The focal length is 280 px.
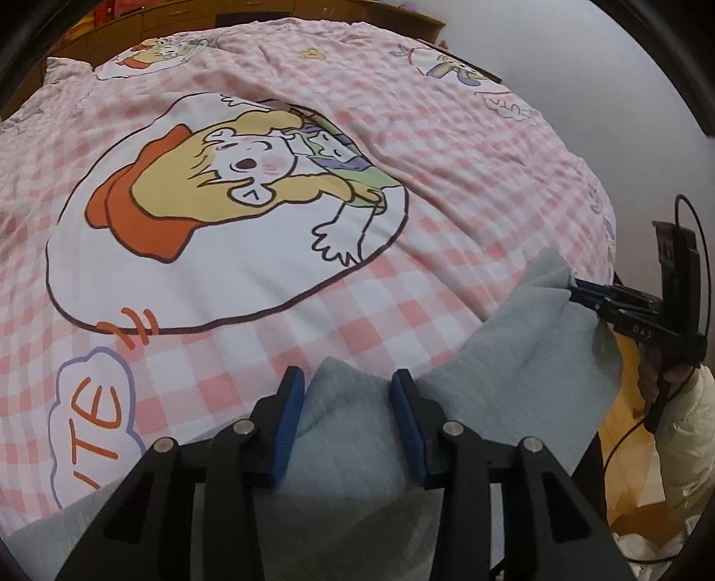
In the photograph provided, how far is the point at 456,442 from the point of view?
0.229 feet

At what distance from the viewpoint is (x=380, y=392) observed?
12.1 centimetres

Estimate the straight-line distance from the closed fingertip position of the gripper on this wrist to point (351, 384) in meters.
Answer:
0.010

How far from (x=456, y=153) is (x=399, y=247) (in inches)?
7.86

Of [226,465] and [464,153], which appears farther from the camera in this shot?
[464,153]

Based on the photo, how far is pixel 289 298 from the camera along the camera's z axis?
0.448ft

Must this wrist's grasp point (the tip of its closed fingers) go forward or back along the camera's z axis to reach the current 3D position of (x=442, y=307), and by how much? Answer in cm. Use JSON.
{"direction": "forward", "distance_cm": 3.5}

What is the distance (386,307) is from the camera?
0.149 m

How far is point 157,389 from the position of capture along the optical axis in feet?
0.326

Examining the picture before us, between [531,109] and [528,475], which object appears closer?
[528,475]

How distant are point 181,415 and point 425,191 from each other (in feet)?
0.830

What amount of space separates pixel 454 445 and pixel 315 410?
6.1 cm

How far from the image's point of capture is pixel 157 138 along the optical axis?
0.628 ft

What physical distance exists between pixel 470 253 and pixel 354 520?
206 millimetres

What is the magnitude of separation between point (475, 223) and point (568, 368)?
152 mm

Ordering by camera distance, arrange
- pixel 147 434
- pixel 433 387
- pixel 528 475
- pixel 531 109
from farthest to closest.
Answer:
pixel 531 109 → pixel 433 387 → pixel 147 434 → pixel 528 475

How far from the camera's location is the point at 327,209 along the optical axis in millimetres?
175

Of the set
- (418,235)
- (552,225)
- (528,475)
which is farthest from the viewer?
(552,225)

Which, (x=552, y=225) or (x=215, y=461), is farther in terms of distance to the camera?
(x=552, y=225)

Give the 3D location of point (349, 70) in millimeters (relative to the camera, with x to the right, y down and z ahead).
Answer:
(7, -406, 344)

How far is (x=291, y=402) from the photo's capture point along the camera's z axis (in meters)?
0.097

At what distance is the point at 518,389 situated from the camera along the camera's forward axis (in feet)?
0.458

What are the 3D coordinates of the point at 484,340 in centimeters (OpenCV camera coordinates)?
(8.1, 2.0, 14.5)

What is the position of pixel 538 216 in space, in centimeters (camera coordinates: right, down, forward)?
(22.2, -10.2, 24.7)

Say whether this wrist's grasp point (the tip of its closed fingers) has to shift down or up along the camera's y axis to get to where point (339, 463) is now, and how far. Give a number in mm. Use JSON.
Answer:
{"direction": "down", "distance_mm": 30}

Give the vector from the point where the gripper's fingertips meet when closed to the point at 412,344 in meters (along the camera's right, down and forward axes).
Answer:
(0.036, -0.014, 0.014)

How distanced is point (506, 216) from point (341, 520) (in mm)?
293
